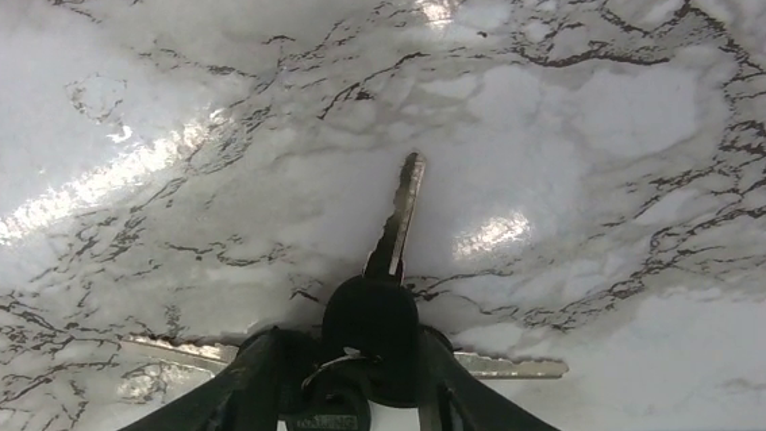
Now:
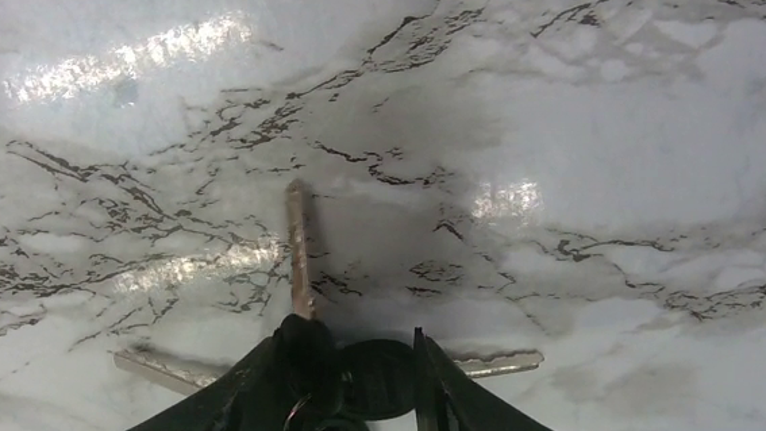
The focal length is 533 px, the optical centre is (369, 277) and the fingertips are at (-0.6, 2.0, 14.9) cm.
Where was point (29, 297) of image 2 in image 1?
out of view
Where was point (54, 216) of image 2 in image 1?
out of view
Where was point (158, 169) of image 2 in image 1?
[41, 292]
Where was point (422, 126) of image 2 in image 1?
[250, 212]
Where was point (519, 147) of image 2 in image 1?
[342, 213]
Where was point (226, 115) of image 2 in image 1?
[84, 236]
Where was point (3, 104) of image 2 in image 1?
out of view
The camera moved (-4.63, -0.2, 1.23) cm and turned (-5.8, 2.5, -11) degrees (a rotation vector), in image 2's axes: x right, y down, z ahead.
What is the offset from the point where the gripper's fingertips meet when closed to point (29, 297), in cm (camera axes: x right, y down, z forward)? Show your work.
Same point in image 1: out of view, so can't triangulate
Depth ≈ 15.6 cm
Right of the camera = (x - centre x) * depth / focal length = (29 - 369) * 15.6 / 533 = -10.0 cm
Down from the camera = (y - centre y) * depth / focal length = (297 - 277) * 15.6 / 533 = 0.6 cm
From the fingertips = (right, down, depth) - fingertips = (-10.0, 0.6, 15.6) - (-0.6, 2.0, 14.9) = (-9.4, -1.4, 0.7) cm
Between the fingers? no
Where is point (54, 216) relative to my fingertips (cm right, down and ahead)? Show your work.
Same point in image 1: out of view, so can't triangulate
Depth ≈ 14.4 cm
Right of the camera = (x - centre x) * depth / focal length = (54 - 369) * 14.4 / 533 = -8.5 cm
Down from the camera = (y - centre y) * depth / focal length = (216 - 277) * 14.4 / 533 = -1.6 cm
From the fingertips = (right, down, depth) - fingertips = (-8.5, -1.6, 14.4) - (-0.6, 2.0, 14.9) = (-7.9, -3.6, -0.5) cm
Between the fingers? no
